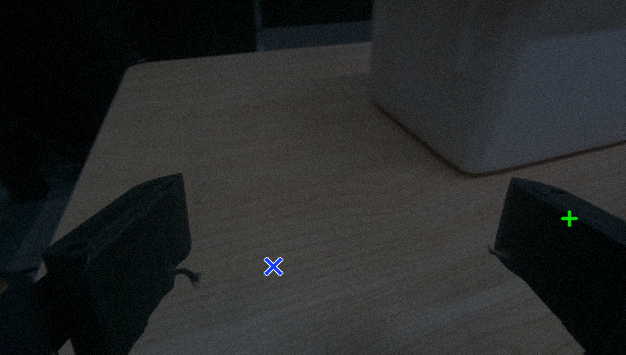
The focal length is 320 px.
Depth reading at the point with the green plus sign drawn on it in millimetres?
around 70 mm
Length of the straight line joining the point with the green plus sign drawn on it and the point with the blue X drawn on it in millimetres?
around 127 mm
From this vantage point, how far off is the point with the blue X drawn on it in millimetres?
around 165 mm
